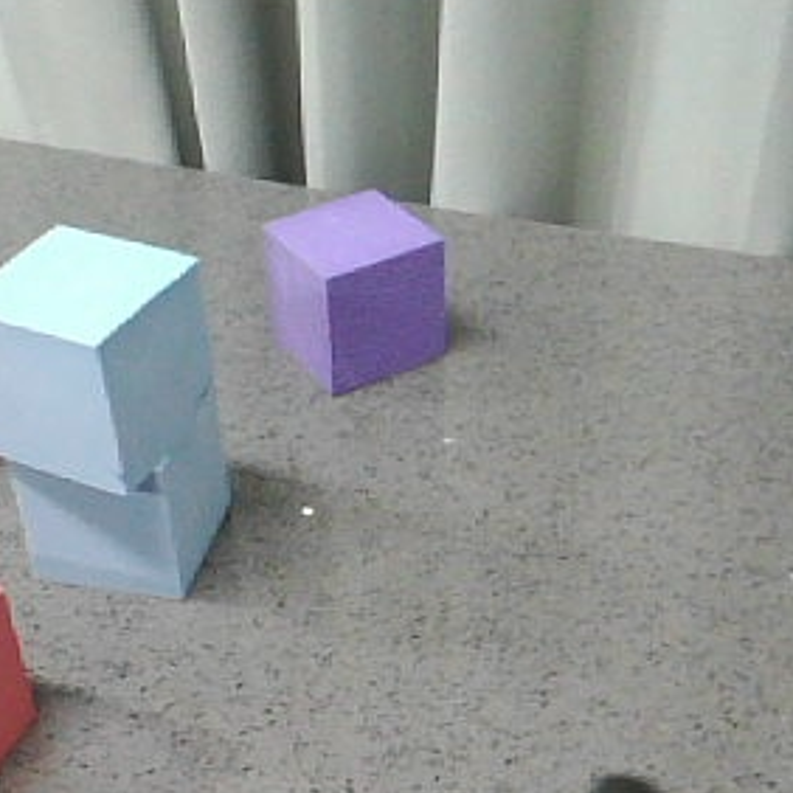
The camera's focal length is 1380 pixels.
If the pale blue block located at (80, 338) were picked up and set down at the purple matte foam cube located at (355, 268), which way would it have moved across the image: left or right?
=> right
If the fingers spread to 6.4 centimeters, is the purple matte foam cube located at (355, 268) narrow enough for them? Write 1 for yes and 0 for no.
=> 0
